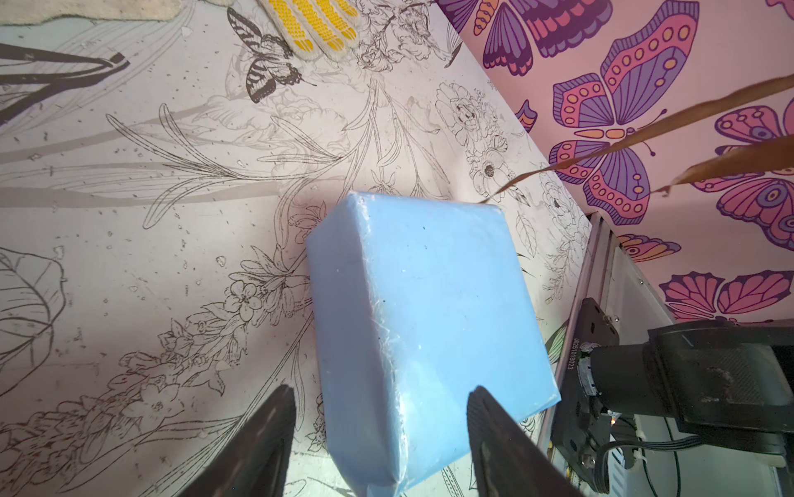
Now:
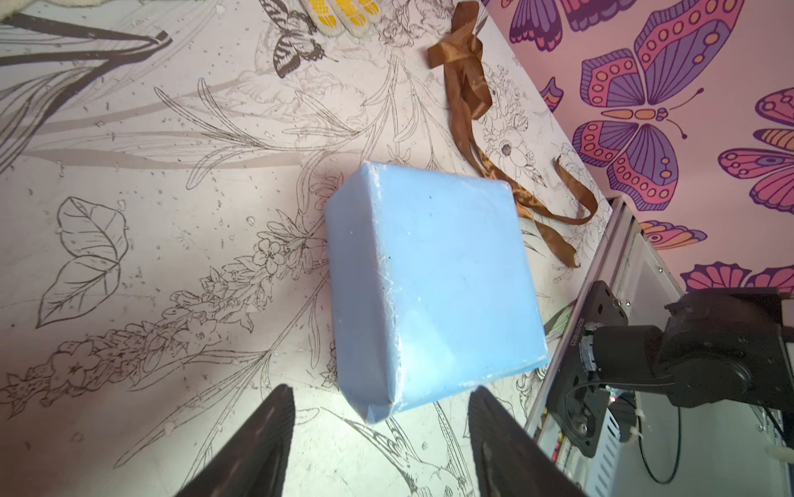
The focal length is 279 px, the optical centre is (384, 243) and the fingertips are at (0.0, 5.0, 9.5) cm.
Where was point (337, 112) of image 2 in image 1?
[316, 137]
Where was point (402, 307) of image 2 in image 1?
[401, 360]
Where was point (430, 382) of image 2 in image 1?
[437, 445]
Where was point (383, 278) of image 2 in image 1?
[378, 326]
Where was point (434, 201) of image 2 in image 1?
[428, 232]
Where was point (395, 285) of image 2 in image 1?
[393, 333]
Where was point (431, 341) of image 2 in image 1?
[435, 393]
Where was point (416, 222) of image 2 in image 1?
[411, 257]
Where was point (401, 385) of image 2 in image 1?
[406, 457]
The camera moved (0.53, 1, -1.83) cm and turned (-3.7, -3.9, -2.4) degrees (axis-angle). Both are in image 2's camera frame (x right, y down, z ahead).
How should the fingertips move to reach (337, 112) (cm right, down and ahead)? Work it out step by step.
In image 1: (316, 137)
Lens distortion: small
With the camera's turn undone = (316, 137) rotated by (3.7, 3.9, 2.4) degrees = (339, 115)
Parallax in y = 115 - 112 = 3 px, too small to triangulate
Estimated depth ~ 26.1 cm
Right of the camera ~ -4.4 cm
Down from the camera ~ -11.5 cm
Offset = (right, down, depth) - fingertips = (-4.4, -11.5, 26.1) - (0.0, 5.0, 9.5) = (-4.4, -16.5, 16.6) cm
Between the fingers? no
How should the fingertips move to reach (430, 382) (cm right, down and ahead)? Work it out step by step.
In image 1: (437, 445)
Lens distortion: small
With the camera's turn undone = (437, 445) rotated by (3.7, 3.9, 2.4) degrees = (446, 424)
Parallax in y = 424 - 382 = 42 px
Pixels from centre = 424 - 243 = 181 px
Depth = (focal length * move down - pixels from centre * move ahead) / parallax = (279 * 1 - 181 * (-1.83)) / 42 = (279 - (-331.23)) / 42 = 610.23 / 42 = 14.5 cm
Right of the camera ~ 2.4 cm
Down from the camera ~ 6.7 cm
Offset = (right, down, depth) - fingertips = (2.4, 6.7, 14.5) - (0.0, 5.0, 9.5) = (2.4, 1.7, 5.0) cm
Between the fingers? no
